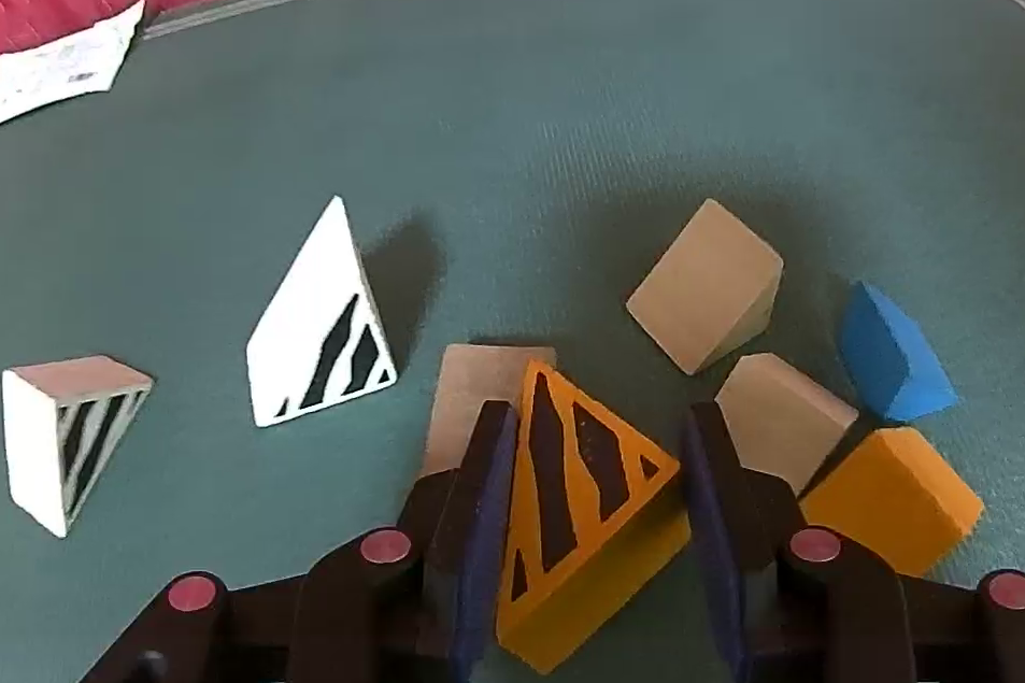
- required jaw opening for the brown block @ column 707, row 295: 3.3 centimeters.
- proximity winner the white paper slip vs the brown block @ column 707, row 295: The brown block.
